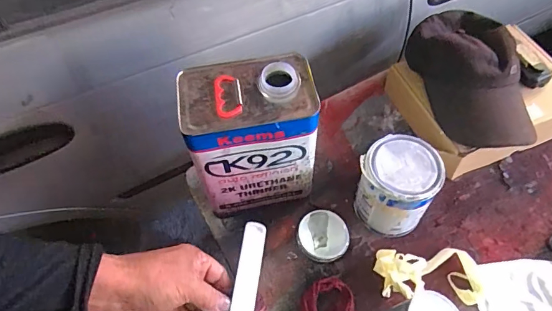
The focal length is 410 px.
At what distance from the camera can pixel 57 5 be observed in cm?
57.1

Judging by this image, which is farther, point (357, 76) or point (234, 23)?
point (357, 76)

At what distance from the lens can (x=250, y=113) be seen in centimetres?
48.2

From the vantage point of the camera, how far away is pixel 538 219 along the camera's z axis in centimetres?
65.4

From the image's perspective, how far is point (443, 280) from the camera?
1.996 feet

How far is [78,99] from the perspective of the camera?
2.006ft

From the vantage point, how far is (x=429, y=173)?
1.819ft

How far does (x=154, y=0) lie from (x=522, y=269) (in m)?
0.67

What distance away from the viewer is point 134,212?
87.6cm

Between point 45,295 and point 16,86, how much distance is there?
1.172 feet

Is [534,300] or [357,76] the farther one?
[357,76]

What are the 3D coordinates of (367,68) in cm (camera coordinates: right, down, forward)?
(18.5, -17.7, 82.7)

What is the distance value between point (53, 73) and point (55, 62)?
0.055ft

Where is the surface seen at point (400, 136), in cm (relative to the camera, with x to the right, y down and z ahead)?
(17.7, -2.8, 59.1)

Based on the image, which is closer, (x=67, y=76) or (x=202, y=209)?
(x=67, y=76)

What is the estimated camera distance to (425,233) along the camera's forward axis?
65.4 centimetres

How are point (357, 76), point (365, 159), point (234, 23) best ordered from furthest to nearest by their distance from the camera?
point (357, 76) > point (234, 23) > point (365, 159)

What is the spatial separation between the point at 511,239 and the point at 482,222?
0.04 metres

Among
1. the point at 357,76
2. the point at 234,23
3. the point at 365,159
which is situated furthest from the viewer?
the point at 357,76

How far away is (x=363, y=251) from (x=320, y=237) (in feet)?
0.22

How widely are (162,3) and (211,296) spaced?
43.1cm

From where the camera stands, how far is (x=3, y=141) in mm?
602

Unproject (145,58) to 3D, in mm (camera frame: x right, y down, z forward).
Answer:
(-202, -150, 622)
